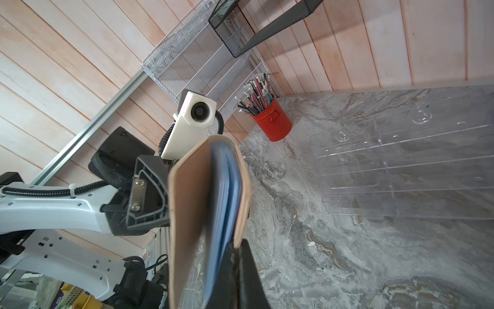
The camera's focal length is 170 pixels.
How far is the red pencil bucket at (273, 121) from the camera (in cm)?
56.7
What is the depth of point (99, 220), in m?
0.243
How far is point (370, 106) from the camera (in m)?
0.408
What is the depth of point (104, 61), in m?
0.557
